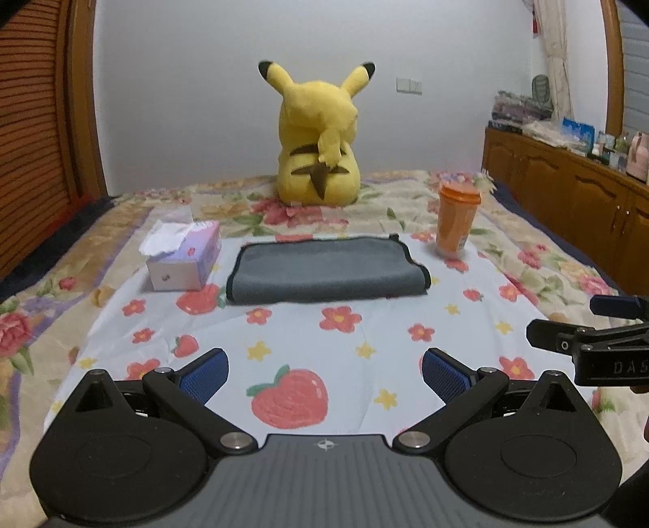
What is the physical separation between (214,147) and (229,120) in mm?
189

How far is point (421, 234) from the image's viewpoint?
2.108 ft

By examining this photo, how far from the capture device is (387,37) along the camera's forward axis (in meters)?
1.328

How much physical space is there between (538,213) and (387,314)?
150.2 cm

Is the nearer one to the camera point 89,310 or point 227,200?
point 89,310

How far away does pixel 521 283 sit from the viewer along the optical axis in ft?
1.629

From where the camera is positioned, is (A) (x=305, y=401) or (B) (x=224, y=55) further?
(B) (x=224, y=55)

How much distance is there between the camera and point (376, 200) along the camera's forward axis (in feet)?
2.786

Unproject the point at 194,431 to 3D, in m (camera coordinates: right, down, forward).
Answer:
(-0.033, 0.037, 0.063)

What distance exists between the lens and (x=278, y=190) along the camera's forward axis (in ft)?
2.733

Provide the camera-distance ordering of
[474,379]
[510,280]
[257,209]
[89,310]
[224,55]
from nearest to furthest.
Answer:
[474,379] → [89,310] → [510,280] → [257,209] → [224,55]

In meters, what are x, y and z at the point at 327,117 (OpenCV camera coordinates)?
(-0.001, -0.406, 0.670)

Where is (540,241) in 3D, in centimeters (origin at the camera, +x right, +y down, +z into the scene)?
(59.2, -11.2, 68.4)

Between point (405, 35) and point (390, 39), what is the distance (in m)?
0.103

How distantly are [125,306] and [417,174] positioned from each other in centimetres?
104.6

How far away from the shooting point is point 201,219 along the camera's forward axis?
29.95 inches

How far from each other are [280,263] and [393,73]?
1.622 m

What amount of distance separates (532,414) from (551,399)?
2.5 cm

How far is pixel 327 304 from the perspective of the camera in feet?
1.382

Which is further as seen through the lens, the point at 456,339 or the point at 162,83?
the point at 162,83

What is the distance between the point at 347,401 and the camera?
28.7 cm

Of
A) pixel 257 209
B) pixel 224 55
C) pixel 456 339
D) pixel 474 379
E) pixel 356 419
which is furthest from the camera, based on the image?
pixel 224 55

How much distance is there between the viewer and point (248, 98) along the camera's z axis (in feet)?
4.753
